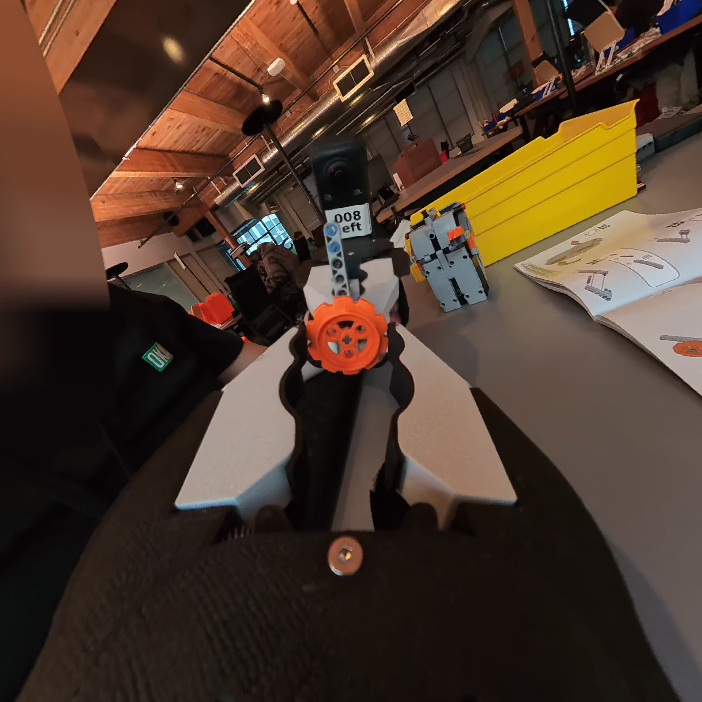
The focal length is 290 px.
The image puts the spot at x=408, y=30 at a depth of 4.846 meters.
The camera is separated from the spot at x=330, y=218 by 0.269 meters.
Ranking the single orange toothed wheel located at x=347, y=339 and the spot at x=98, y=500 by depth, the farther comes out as the spot at x=98, y=500.
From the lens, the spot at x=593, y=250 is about 0.306 meters away.
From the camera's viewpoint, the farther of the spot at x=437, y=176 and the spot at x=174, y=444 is the spot at x=437, y=176.
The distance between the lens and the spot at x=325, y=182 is 0.242 meters.
